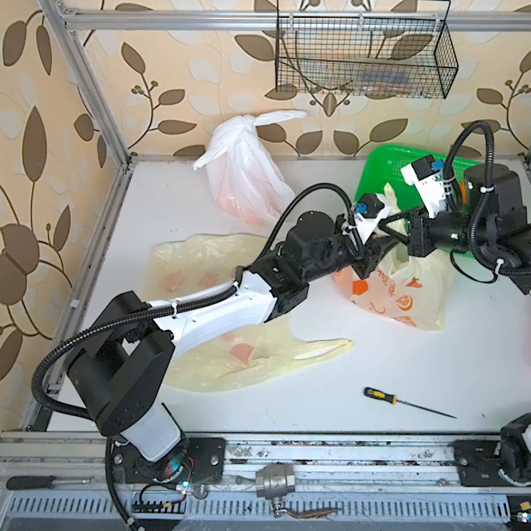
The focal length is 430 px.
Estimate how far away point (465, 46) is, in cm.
98.6
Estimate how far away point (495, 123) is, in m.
1.182
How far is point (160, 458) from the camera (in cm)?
63.7
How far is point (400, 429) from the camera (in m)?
0.795
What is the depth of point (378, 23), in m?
0.922
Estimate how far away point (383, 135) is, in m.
1.209
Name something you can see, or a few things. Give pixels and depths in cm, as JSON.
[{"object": "white plastic bag", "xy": [249, 185], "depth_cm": 100.2}, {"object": "black handled tool on rail", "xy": [40, 482], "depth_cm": 73.0}, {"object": "metal cylinder fitting", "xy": [275, 481], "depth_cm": 70.0}, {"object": "yellow black screwdriver", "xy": [378, 394], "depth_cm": 82.0}]
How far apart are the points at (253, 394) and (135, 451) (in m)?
0.224
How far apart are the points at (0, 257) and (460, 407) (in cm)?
90.0
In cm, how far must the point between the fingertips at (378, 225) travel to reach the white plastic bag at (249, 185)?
37.9
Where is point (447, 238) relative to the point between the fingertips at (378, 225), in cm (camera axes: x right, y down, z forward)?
8.3, 1.3, -10.2
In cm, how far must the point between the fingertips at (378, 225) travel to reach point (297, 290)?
19.3
